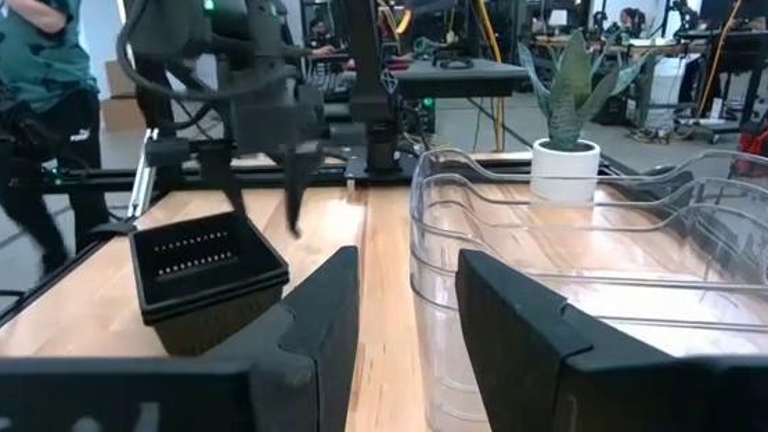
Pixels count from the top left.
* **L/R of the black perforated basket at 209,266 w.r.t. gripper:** Left
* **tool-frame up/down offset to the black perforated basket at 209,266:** Down: 16 centimetres
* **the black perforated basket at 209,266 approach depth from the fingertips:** 27 centimetres
